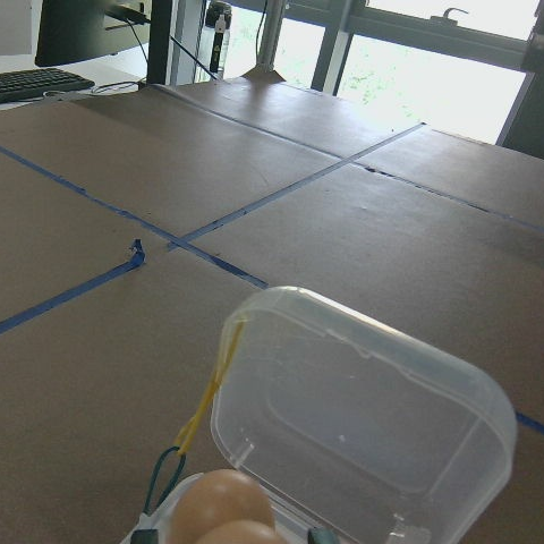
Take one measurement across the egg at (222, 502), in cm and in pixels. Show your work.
Actual span ≈ 3.7 cm
Edge pixels: (173, 513), (265, 494)
Span in the image = √((265 − 173)² + (513 − 494)²) = 94 px
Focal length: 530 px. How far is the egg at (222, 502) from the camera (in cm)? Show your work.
Distance = focal length × actual span / span in the image = 530 × 3.7 / 94 = 20.9 cm
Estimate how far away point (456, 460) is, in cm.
18.6
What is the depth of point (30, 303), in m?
0.387
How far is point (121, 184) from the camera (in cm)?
59.8
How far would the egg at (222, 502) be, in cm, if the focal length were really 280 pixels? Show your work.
Distance = focal length × actual span / span in the image = 280 × 3.7 / 94 = 11.0 cm
